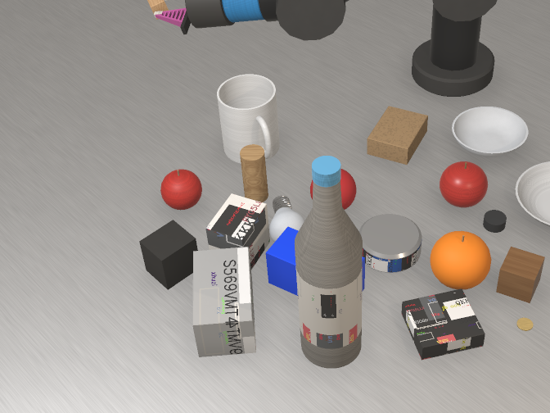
Find the depth of the surface at 543,208. Use m.
Answer:
1.28 m
distance camera the box located at 442,324
Use m.
Answer:
1.12 m
which is deeper the mug located at 249,120 or the surface at 26,351
Answer:
The mug located at 249,120
depth from camera for the can located at 390,242
Use m.
Answer:
1.21 m
Estimate the distance from the camera to the surface at 236,131. Use m.
Answer:
1.35 m
Identify whichever of the surface at 96,17 and the surface at 412,234 lies farther from the camera.
Answer:
The surface at 96,17
What's the depth of the surface at 462,199 in this frame? Use m.
Answer:
1.26 m
Where along the depth axis is the surface at 367,254, counting from the camera? Use m.
Answer:
1.21 m
